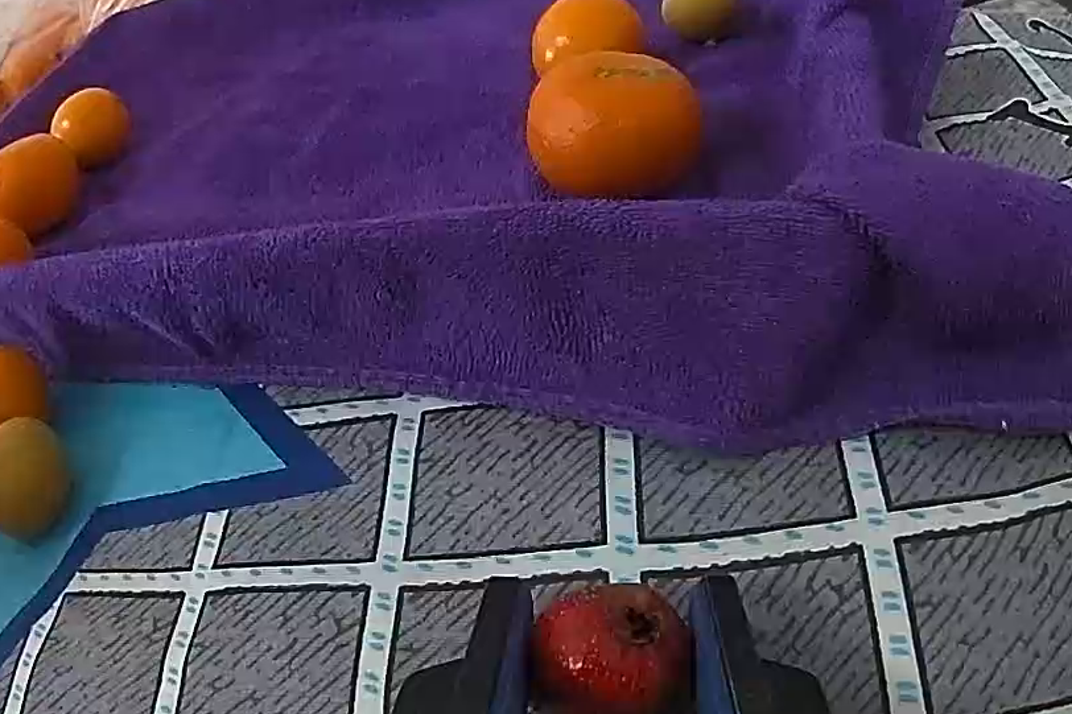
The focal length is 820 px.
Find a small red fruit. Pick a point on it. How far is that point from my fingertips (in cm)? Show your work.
Where the fingertips would meet: pixel (617, 620), depth: about 12.9 cm
Small red fruit: pixel (611, 643), depth: about 10.3 cm
Ahead = object depth - fingertip depth = 10.3 - 12.9 = -2.6 cm
Right of the fingertips: about -0.1 cm
Down from the fingertips: about -0.4 cm
Total distance = sqrt(ahead^2 + right^2 + down^2) = sqrt((-2.6)^2 + (-0.1)^2 + (-0.4)^2) = 2.6 cm
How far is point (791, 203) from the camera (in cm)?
13.1
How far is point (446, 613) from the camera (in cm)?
13.4
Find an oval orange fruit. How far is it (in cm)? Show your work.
Location: (611, 119)
Edge pixels: (526, 124), (701, 124)
Size in pixels = 701 - 526 = 175 px
Actual size: about 4.1 cm
Depth = focal length * actual size / size in pixels = 820 * 4.1 / 175 = 19.2 cm
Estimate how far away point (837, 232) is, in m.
0.128
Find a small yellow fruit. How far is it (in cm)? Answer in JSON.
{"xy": [17, 471], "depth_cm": 14.9}
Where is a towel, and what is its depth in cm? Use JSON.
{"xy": [326, 202], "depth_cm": 21.6}
